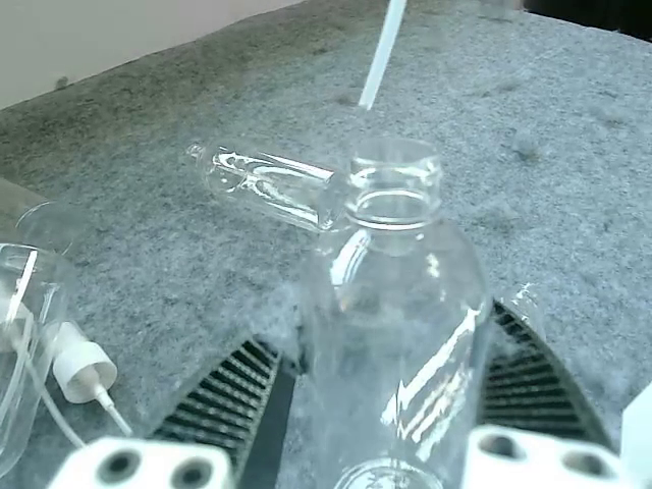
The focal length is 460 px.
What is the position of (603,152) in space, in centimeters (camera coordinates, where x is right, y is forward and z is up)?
(20.9, 34.6, 6.8)

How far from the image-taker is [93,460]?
0.073m

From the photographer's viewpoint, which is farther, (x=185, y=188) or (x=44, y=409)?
(x=185, y=188)

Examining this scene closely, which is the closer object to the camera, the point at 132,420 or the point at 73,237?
the point at 132,420

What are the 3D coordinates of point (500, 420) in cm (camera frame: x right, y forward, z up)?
(3.2, 8.4, -3.2)

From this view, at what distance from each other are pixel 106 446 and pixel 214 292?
181 mm

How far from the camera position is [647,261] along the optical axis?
26.7 centimetres

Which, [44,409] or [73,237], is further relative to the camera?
[73,237]

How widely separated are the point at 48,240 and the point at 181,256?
0.087 meters

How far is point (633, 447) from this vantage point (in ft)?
0.624

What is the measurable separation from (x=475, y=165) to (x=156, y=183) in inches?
9.04

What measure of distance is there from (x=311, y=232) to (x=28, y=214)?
0.619 feet

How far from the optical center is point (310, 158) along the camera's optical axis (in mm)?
346

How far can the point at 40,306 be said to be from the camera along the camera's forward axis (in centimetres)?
24.5

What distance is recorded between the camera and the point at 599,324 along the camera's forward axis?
0.236 m

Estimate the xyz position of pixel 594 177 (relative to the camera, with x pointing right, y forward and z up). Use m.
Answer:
(0.189, 0.323, 0.046)

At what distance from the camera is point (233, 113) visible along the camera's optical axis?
39.5 centimetres

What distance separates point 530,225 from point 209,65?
1.114 ft

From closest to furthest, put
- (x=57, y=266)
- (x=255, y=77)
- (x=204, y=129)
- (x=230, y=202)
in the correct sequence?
(x=57, y=266) < (x=230, y=202) < (x=204, y=129) < (x=255, y=77)

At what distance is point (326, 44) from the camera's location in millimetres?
494

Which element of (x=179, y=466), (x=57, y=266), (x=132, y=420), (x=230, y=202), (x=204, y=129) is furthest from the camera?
(x=204, y=129)

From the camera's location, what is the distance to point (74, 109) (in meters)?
0.399

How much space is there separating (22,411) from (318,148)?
248 mm
